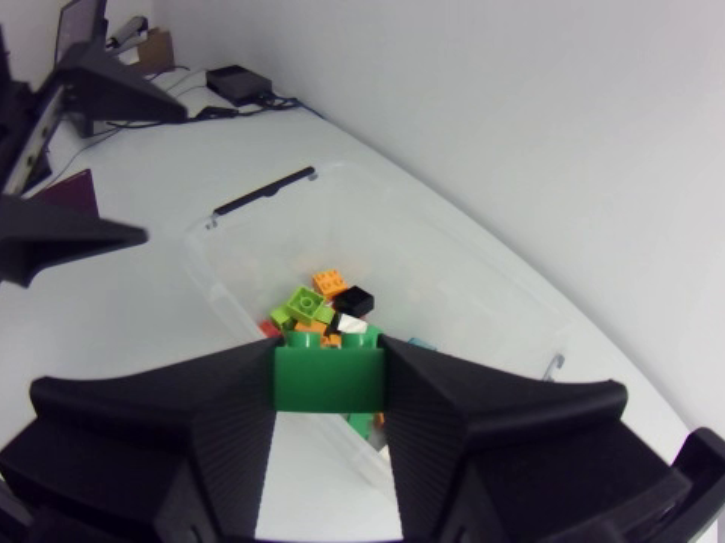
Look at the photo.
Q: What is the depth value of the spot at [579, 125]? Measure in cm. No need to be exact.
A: The spot at [579, 125] sits about 37 cm away.
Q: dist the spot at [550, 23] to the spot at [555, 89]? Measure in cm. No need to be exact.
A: Roughly 10 cm in a straight line.
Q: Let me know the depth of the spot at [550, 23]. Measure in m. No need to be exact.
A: Around 0.32 m.
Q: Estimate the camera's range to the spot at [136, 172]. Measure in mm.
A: Depth: 573 mm.
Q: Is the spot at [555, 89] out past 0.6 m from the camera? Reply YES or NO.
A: NO
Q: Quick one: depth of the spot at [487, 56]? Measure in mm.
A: The camera is 423 mm from the spot at [487, 56].
